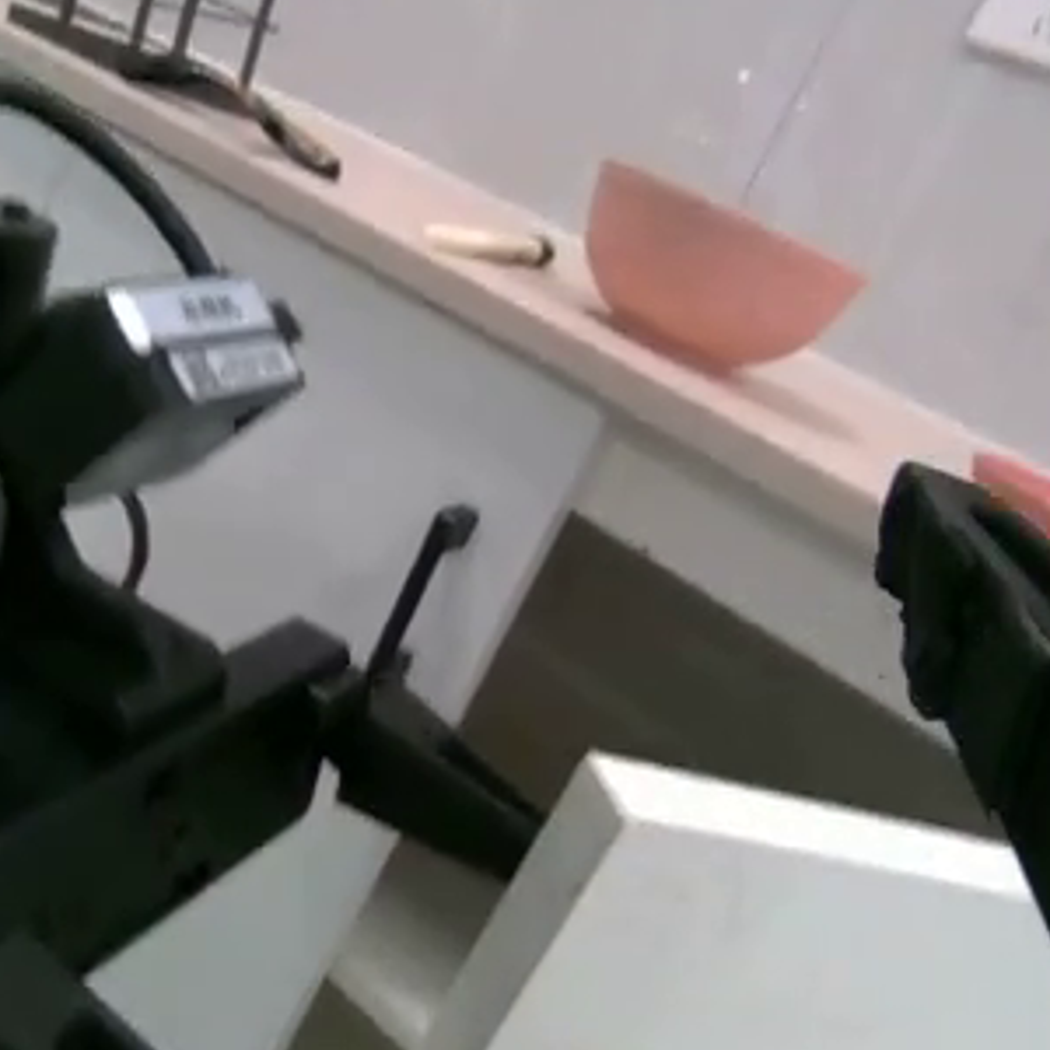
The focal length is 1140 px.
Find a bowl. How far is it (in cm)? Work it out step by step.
Position in the image: (719, 292)
Endpoints: (590, 229), (814, 337)
Apparent span = sqrt((814 - 590)^2 + (337 - 229)^2) = 249 px
Physical span ≈ 12.2 cm
Distance = focal length * physical span / apparent span = 1140 * 12.2 / 249 = 55.9 cm
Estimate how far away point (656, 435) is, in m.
0.476
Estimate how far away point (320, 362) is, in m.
0.585
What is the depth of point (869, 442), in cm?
56.7
